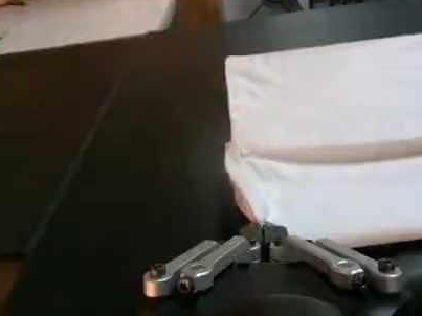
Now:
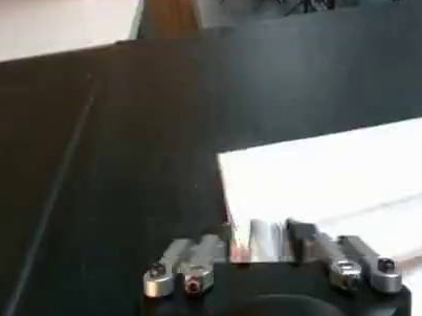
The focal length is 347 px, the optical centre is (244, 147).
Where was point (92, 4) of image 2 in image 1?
[129, 6]
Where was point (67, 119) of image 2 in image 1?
[102, 88]
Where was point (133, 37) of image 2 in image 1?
[162, 29]
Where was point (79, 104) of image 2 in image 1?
[112, 77]
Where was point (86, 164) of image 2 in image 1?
[115, 118]
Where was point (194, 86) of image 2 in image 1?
[210, 64]
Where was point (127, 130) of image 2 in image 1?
[151, 95]
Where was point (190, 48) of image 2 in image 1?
[210, 36]
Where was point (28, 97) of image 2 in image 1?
[71, 73]
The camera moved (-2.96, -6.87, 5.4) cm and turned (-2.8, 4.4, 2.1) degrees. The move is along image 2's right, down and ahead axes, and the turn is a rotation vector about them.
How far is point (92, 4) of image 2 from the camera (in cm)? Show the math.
Same point in image 1: (129, 6)
Lens distortion: small
Corrected for the turn = (129, 6) rotated by (2.8, -4.4, -2.1) degrees = (90, -14)
Disparity in y = -14 - 4 = -18 px
Pixels from centre = -14 - 147 = -161 px
Depth = (focal length * move down - pixels from centre * move ahead) / disparity = (347 * (-6.87) - (-161) * 5.4) / (-18) = (-2383.89 - (-869.4)) / (-18) = -1514.49 / (-18) = 84.1 cm
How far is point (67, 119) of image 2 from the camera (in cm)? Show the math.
Same point in image 1: (102, 88)
Lens distortion: small
Corrected for the turn = (102, 88) rotated by (2.8, -4.4, -2.1) degrees = (66, 74)
Disparity in y = 74 - 119 = -45 px
Pixels from centre = 74 - 147 = -73 px
Depth = (focal length * move down - pixels from centre * move ahead) / disparity = (347 * (-6.87) - (-73) * 5.4) / (-45) = (-2383.89 - (-394.2)) / (-45) = -1989.69 / (-45) = 44.2 cm
